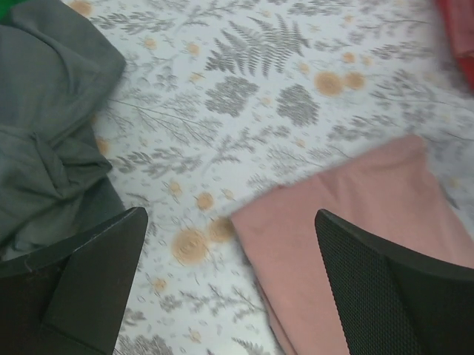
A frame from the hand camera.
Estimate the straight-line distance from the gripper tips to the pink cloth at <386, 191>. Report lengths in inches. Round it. It measures 11 inches.
